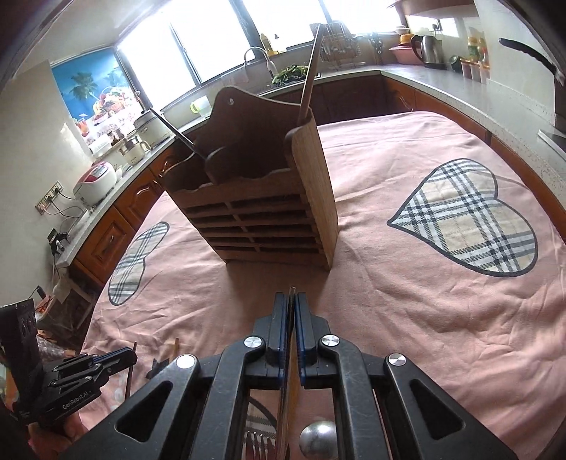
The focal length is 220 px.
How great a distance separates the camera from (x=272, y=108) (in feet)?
0.539

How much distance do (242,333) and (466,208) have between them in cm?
28.8

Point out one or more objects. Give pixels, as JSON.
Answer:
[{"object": "pan handle", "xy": [523, 47]}, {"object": "kettle", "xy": [429, 49]}, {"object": "thin metal utensil", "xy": [291, 290]}]

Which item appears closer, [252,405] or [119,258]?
[252,405]

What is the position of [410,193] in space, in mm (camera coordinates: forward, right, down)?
(246, 160, -65)

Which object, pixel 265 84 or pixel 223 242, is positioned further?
pixel 265 84

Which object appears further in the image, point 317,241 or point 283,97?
point 283,97

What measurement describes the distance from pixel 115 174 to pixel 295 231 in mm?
1427

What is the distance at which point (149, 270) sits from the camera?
323mm

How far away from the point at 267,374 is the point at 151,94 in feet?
8.916

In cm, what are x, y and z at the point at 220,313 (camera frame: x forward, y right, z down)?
(22.3, -7.4, 7.7)

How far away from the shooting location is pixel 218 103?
0.570ft

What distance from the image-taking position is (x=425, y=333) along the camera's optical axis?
140mm

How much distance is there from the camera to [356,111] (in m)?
1.056

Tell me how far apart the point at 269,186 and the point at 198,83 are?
87.41 inches

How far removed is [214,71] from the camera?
1.492 metres

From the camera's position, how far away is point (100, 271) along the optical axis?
2.503 feet

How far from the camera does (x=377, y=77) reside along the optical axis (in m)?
0.864
